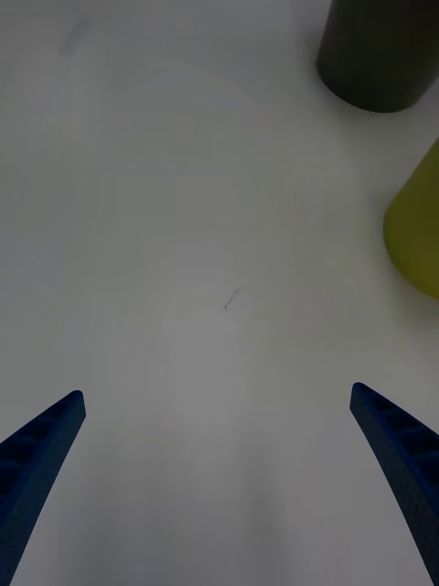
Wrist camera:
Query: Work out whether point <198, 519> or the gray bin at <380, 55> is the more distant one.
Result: the gray bin at <380, 55>
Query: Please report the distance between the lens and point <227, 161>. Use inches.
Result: 16.7 in
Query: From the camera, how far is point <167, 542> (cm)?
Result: 27.4 cm
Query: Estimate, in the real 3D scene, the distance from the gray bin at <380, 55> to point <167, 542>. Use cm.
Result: 55.3 cm
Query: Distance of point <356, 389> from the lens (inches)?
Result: 6.2 in
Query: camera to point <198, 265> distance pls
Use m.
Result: 0.369 m
